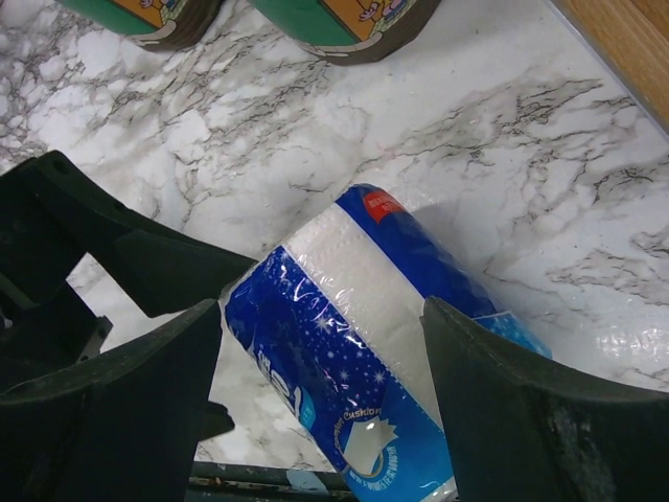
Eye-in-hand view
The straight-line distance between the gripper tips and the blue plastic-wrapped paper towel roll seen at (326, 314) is six millimetres.
